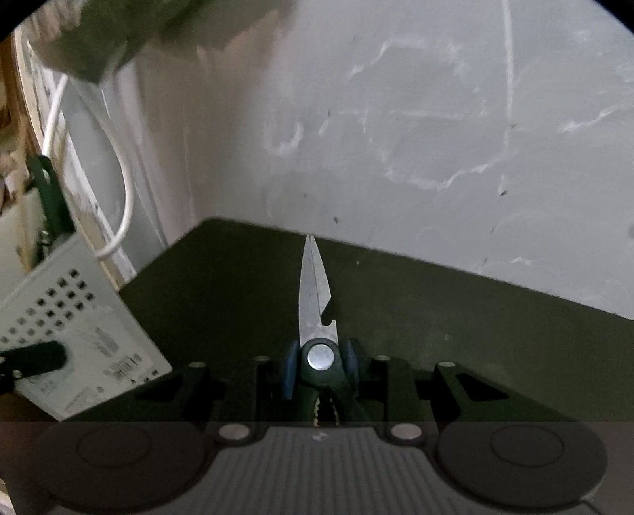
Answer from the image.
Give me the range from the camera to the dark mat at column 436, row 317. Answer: around 21.9 centimeters
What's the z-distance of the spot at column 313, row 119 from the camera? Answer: around 23.8 centimeters
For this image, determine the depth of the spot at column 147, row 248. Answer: around 56.3 centimeters
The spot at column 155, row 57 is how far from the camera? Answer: around 26.3 centimeters
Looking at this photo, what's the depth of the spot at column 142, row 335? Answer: around 18.6 centimeters
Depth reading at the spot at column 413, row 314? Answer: around 22.5 centimeters
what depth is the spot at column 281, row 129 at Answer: around 26.2 centimeters
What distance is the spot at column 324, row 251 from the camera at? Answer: around 30.4 centimeters
